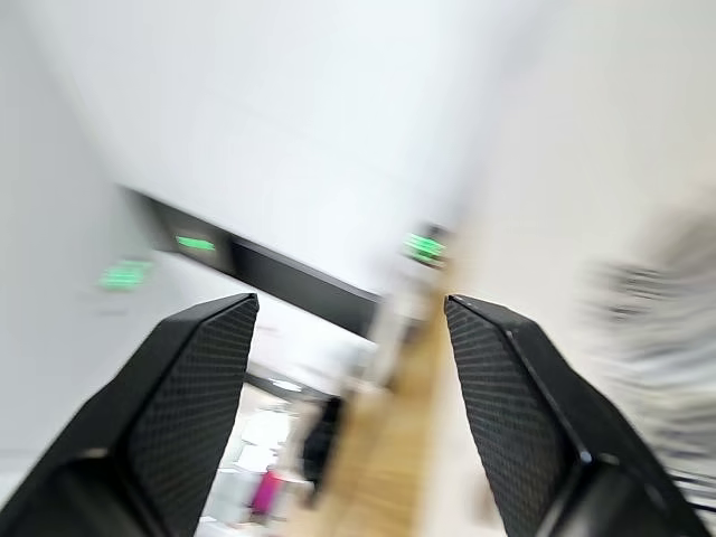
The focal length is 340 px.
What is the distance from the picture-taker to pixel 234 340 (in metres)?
0.087

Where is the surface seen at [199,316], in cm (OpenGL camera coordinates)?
(-3.5, -0.7, -7.5)

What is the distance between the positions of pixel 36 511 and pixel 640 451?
8.3 centimetres

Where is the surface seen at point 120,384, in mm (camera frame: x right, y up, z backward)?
(-41, -17, -59)

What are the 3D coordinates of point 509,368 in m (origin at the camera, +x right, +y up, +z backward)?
(0.029, -0.016, -0.065)

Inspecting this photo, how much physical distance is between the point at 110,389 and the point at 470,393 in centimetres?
7.8

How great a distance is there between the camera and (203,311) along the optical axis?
7.8 centimetres

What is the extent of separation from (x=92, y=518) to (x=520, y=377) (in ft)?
0.236

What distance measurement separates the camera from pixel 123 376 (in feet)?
0.198

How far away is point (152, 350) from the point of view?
0.065 m

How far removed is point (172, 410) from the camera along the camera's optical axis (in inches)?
2.44

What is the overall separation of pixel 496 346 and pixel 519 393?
0.037 ft

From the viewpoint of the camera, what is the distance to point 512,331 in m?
0.070

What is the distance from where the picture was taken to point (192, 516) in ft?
0.222

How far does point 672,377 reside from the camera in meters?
0.180

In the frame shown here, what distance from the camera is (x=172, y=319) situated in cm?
7.4
